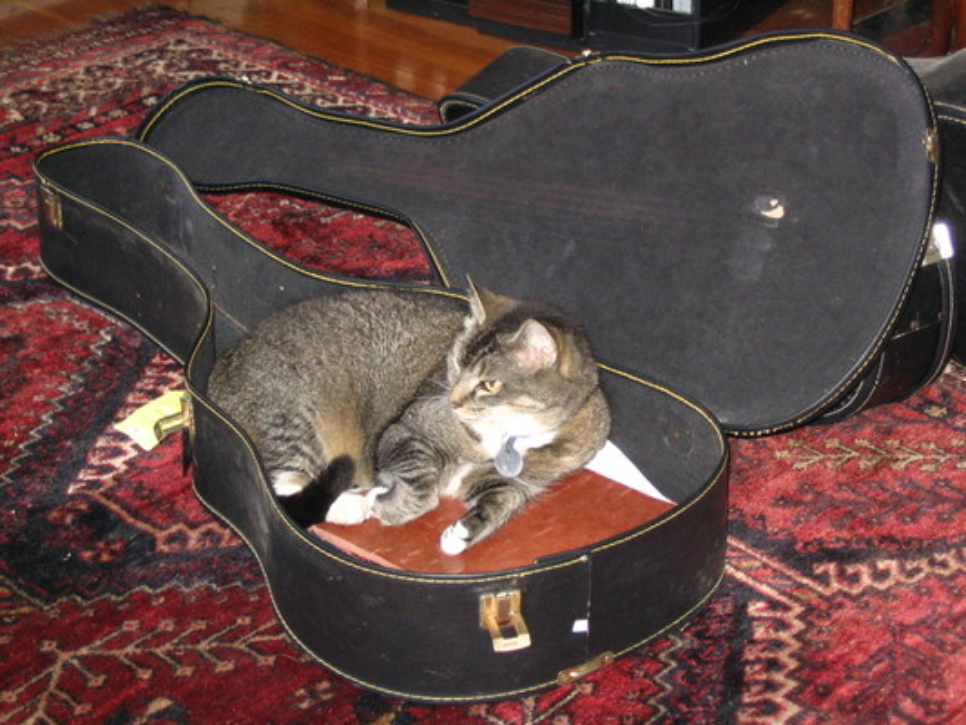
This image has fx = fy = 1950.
- How far is the brass latch at <504, 620> located from the cat at <415, 405>? Round it. Answer in a sentence.
- The straight-line distance between the brass latch at <504, 620> and the cat at <415, 405> is 0.4 meters.
- Tell me the actual length of the cat at <415, 405>. Round it. Answer in a sentence.
- End to end, the cat at <415, 405> spans about 0.4 meters.
